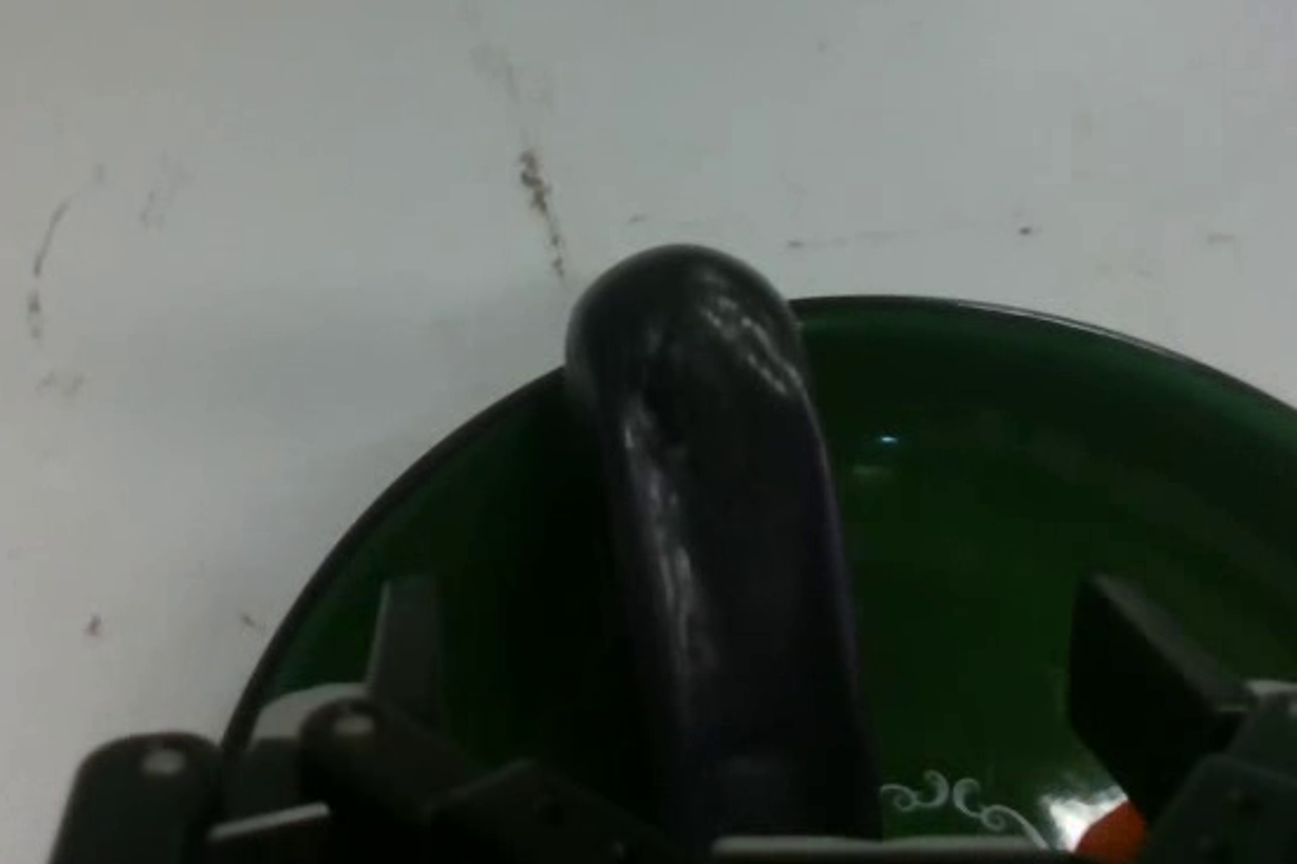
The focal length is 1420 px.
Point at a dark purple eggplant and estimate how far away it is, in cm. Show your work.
Position in the image: (714, 547)
Edges: (622, 570), (838, 522)
Apparent span = √((838 − 622)² + (570 − 522)²) = 221 px
Physical span ≈ 3.4 cm
Distance = focal length × physical span / apparent span = 1420 × 3.4 / 221 = 21.8 cm
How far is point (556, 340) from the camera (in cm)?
30.2
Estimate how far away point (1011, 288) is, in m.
0.299
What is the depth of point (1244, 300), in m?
0.293
